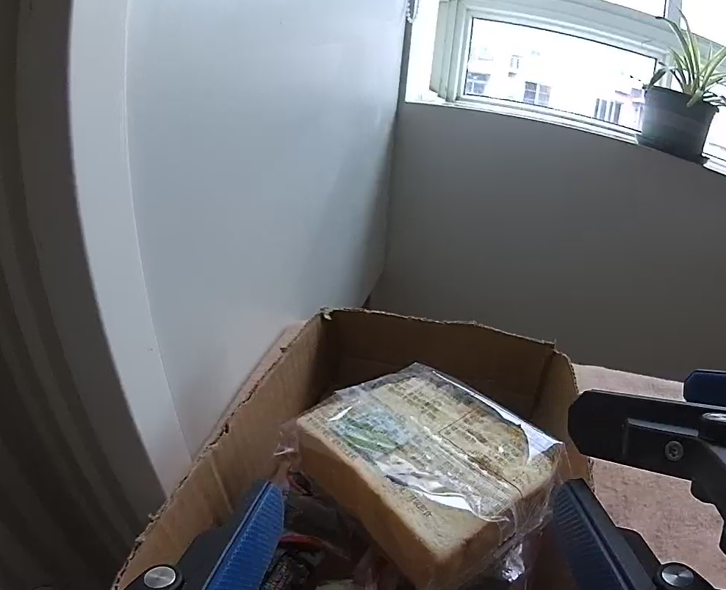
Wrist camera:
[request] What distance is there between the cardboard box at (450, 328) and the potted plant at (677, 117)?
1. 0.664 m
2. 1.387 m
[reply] 1
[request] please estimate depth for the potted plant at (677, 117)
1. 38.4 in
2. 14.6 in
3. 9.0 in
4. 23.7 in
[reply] 4
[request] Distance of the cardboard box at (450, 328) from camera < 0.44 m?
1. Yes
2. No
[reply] 1
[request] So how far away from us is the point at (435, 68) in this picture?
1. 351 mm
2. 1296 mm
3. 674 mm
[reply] 2
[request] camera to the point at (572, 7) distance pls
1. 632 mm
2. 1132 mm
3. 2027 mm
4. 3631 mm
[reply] 2
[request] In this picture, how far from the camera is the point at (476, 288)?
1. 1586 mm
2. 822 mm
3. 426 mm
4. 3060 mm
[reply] 2
